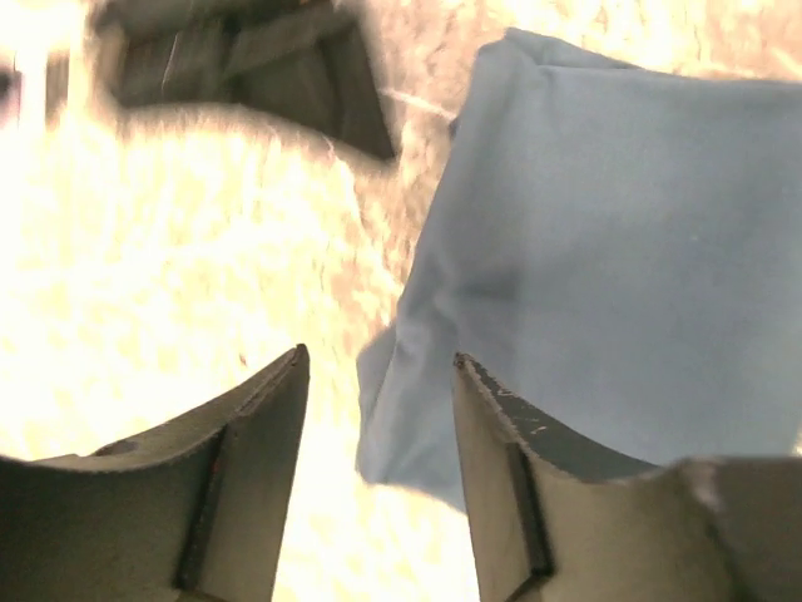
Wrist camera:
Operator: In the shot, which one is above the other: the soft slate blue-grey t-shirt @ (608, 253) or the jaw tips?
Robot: the soft slate blue-grey t-shirt @ (608, 253)
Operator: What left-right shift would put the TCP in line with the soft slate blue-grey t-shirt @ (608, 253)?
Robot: 113 millimetres to the right
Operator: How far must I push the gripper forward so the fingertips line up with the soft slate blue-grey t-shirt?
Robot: 102 millimetres
